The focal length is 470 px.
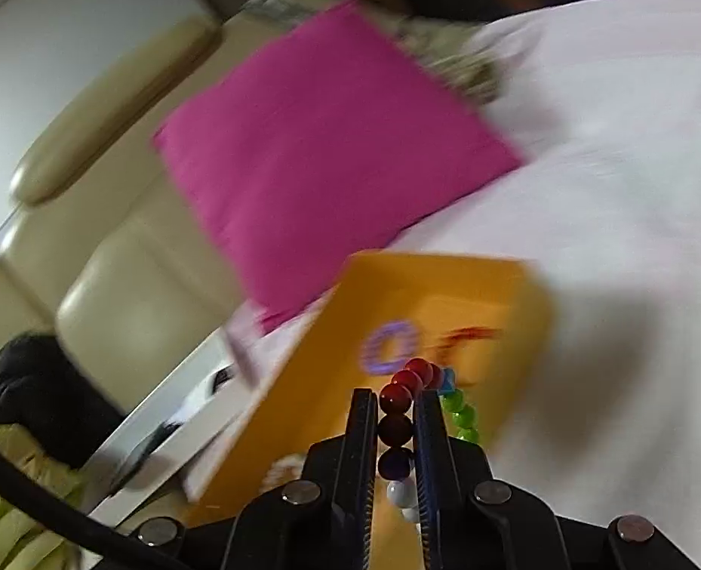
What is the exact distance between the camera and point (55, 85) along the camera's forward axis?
318.7 centimetres

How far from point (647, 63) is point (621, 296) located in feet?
1.08

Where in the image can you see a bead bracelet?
[401, 419]

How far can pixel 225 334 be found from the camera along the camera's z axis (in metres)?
0.62

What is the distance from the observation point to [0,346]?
30.10 inches

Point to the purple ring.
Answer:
(385, 346)

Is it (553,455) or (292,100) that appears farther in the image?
(292,100)

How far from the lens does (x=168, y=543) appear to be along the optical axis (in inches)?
2.58

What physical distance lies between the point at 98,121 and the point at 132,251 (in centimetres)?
27.4

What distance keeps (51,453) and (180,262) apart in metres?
0.36

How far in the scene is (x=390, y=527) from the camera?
236mm

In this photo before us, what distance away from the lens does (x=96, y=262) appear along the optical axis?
673mm

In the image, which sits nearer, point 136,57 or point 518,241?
point 518,241

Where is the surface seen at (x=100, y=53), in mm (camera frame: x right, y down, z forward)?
(-2289, -2040, 3348)

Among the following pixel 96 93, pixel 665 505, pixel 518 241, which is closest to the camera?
pixel 665 505

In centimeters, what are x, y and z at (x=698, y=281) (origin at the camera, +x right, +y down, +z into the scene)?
(24.3, -0.2, 25.9)

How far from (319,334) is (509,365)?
0.648 ft

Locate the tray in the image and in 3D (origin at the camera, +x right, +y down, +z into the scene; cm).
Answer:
(525, 323), at (11.3, 2.5, 28.5)

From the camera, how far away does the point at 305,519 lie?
0.237ft

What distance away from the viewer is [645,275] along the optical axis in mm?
293
